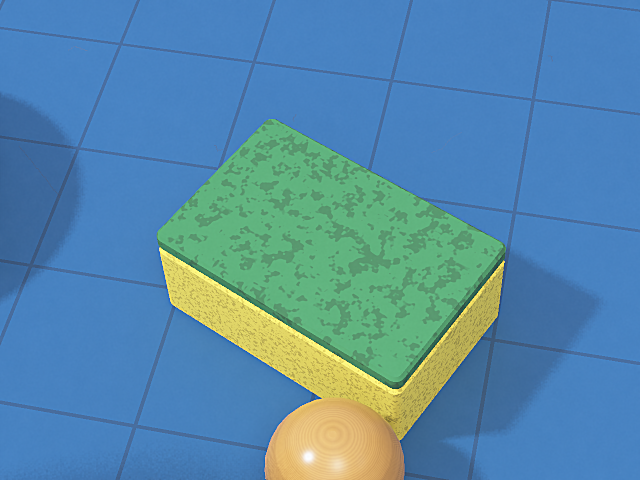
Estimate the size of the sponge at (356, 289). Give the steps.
Actual size: about 9.9 cm
Edges: (190, 199), (469, 351)
Apparent size = sqrt((469 - 190)^2 + (351 - 199)^2) = 318 px
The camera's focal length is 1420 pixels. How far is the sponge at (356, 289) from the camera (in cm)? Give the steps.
Depth = focal length * actual size / apparent size = 1420 * 9.9 / 318 = 44.2 cm
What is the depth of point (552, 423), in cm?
43.3
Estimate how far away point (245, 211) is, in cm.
43.6
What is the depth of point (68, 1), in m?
0.548
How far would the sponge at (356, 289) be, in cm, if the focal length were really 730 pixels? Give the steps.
Depth = focal length * actual size / apparent size = 730 * 9.9 / 318 = 22.7 cm
